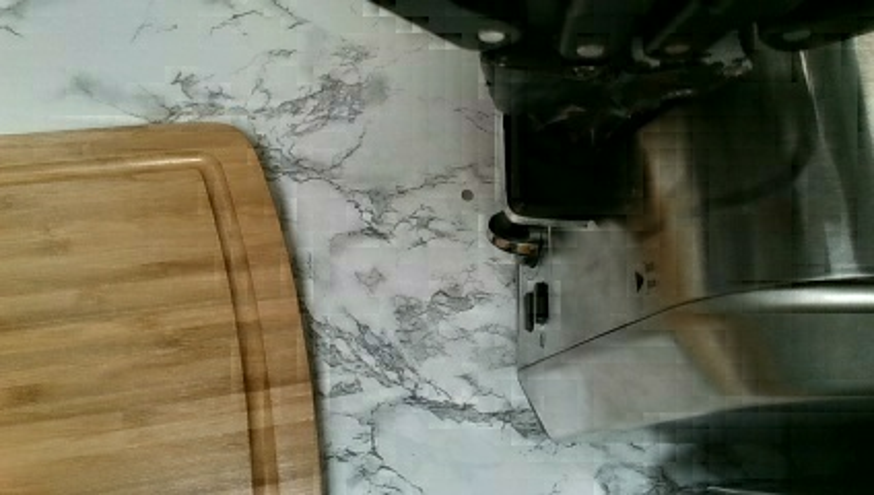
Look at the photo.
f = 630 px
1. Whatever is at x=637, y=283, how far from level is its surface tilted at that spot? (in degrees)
87
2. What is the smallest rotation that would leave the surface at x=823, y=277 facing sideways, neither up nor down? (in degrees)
58
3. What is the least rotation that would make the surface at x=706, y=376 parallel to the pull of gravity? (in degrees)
18
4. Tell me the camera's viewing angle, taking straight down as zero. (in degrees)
19
